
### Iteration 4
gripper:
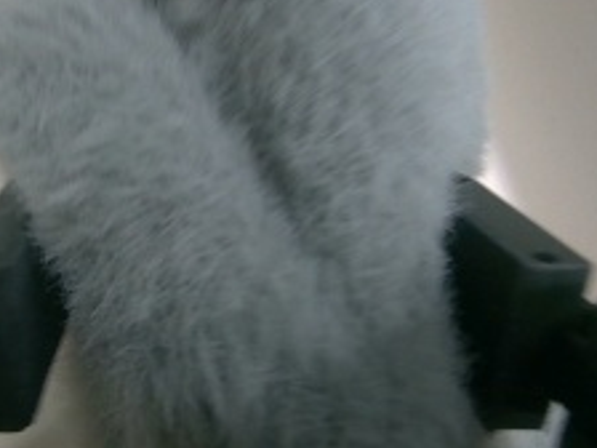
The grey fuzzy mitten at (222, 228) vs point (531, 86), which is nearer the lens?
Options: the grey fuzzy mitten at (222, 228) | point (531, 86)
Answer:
the grey fuzzy mitten at (222, 228)

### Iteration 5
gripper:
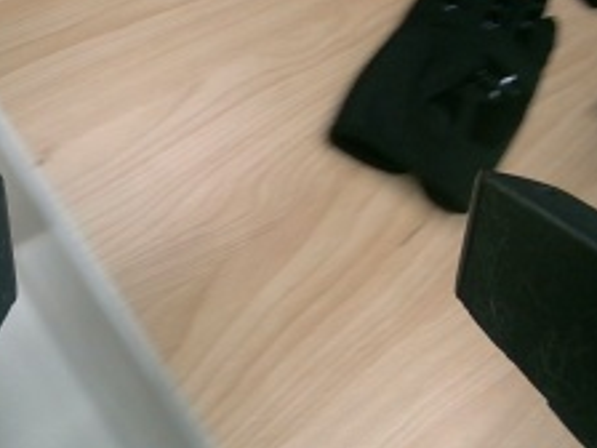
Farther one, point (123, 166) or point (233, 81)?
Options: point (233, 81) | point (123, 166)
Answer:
point (233, 81)
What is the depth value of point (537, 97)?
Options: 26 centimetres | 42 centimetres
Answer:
42 centimetres

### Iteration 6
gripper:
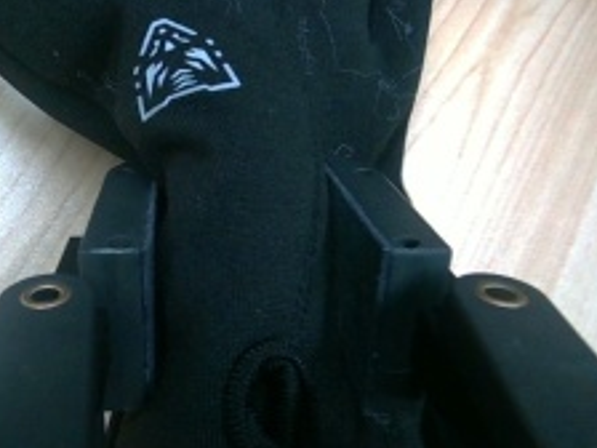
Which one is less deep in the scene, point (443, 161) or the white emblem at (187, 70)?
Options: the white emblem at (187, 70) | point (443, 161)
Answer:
the white emblem at (187, 70)
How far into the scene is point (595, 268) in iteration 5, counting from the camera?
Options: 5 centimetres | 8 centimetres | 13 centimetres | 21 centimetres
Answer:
8 centimetres

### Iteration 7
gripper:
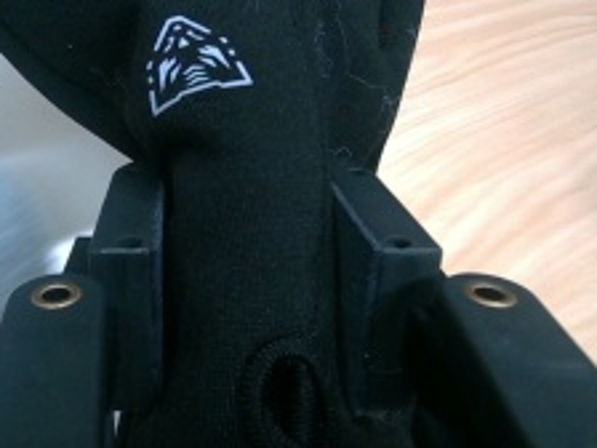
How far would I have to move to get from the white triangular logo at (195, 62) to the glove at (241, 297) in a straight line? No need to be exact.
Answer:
4 centimetres
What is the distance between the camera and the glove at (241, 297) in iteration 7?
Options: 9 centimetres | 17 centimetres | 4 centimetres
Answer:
9 centimetres
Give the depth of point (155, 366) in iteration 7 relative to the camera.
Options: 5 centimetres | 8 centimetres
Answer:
8 centimetres
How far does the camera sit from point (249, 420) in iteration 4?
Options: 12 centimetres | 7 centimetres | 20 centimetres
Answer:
7 centimetres
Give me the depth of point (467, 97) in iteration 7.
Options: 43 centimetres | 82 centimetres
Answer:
43 centimetres
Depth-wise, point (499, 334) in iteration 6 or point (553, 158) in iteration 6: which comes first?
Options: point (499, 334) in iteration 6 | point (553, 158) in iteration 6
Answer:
point (499, 334) in iteration 6
